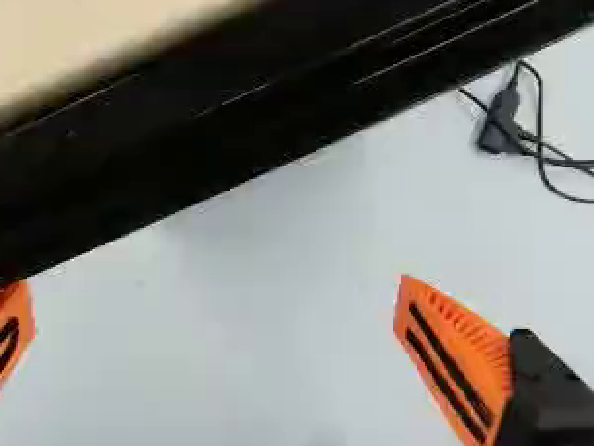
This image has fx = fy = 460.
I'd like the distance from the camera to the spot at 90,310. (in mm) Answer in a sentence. The spot at 90,310 is at a depth of 860 millimetres.
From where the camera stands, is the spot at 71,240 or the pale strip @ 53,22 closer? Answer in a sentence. Depth-wise, of the spot at 71,240 and the pale strip @ 53,22, the nearer is the pale strip @ 53,22.
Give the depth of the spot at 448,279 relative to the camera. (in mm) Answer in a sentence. The distance from the camera to the spot at 448,279 is 983 millimetres.
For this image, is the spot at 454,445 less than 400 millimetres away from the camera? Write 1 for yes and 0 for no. 0
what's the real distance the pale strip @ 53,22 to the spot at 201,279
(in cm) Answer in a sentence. The spot at 201,279 lies at a distance from the pale strip @ 53,22 of about 82.0 centimetres.
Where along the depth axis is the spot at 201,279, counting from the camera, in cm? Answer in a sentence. In camera coordinates, the spot at 201,279 has a depth of 89.7 centimetres.
